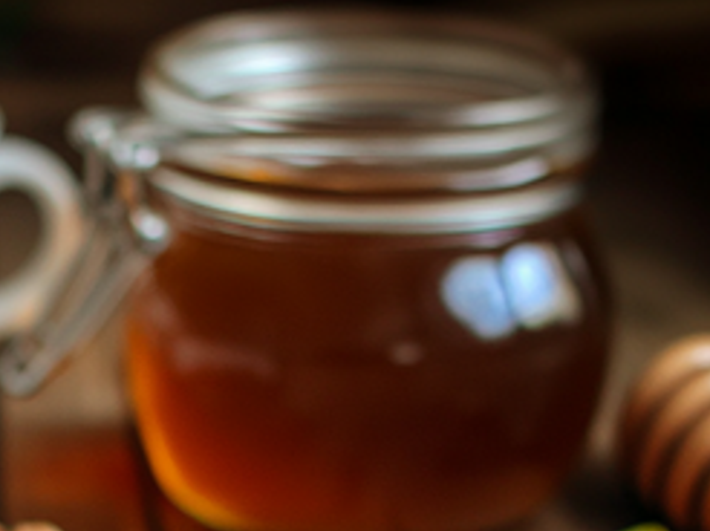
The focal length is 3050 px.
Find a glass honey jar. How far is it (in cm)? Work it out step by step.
Pixel: (344, 275)
Opposite edges: (171, 38), (529, 512)
Size in the image = sqrt((529 - 171)^2 + (512 - 38)^2) = 594 px
True size ≈ 12.7 cm
Depth = focal length * true size / size in the image = 3050 * 12.7 / 594 = 65.2 cm
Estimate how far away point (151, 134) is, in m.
0.659
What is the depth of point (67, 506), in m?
0.717
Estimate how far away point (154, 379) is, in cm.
67.0
